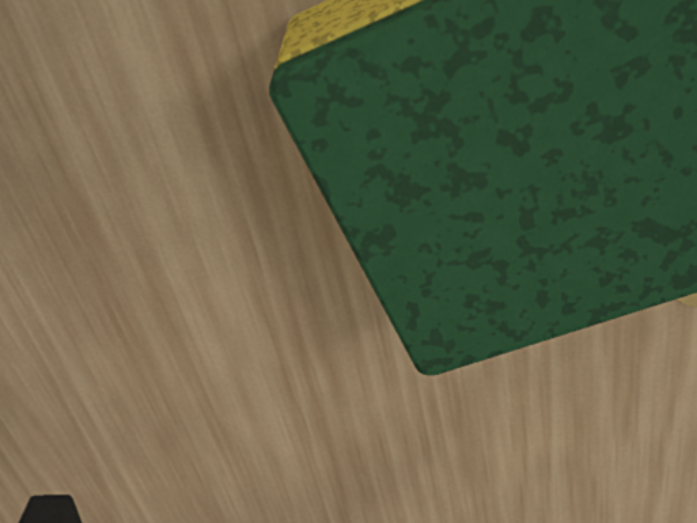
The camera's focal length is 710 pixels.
(1) What's the depth of the sponge seen at [583, 110] in this frame, in inches? Roughly is fine. Write numbers in words.
Solution: four inches
(2) Estimate the distance between the camera and point [637, 8]. Answer in inches. Roughly is fine. Write numbers in words.
Solution: four inches
(3) Can you tell me which is farther away, point [300, 393] or point [578, 44]?
Solution: point [300, 393]
(4) Which sits in front relative to the camera, point [306, 313] or point [246, 40]?
Solution: point [246, 40]
